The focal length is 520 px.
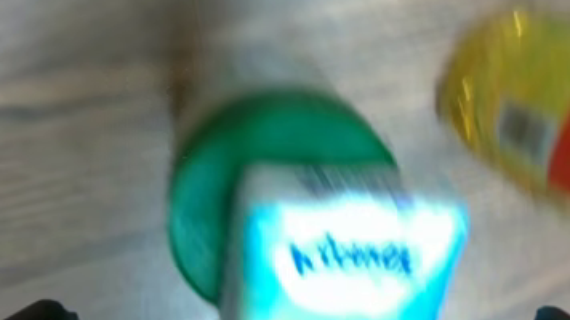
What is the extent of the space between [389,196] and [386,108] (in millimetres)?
113

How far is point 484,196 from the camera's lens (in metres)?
0.25

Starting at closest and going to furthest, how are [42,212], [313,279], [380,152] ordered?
1. [313,279]
2. [380,152]
3. [42,212]

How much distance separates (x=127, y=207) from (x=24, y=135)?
0.160 feet

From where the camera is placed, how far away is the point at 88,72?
19.9 cm

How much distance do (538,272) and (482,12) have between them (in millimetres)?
142

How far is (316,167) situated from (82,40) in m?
0.12

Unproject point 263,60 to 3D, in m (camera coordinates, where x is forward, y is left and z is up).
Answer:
(0.207, 0.008, 0.040)

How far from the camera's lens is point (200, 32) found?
0.20 meters

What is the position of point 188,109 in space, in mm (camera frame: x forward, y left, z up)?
(209, 39, 20)

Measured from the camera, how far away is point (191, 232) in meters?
0.13

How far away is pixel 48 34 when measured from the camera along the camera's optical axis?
0.628 feet

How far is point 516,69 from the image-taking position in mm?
179

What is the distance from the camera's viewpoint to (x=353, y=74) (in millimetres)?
215

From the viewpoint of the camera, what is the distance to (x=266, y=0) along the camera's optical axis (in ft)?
0.65

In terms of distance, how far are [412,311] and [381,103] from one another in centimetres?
11.7

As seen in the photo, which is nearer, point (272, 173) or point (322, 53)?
point (272, 173)

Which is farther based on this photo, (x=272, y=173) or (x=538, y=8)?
(x=538, y=8)

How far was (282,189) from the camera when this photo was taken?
0.11 metres

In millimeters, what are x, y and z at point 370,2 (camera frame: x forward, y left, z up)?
(205, -34, 63)

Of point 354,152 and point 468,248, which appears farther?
point 468,248

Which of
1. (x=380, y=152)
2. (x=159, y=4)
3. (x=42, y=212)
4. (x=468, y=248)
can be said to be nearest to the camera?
(x=380, y=152)

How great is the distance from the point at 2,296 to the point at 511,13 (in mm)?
249
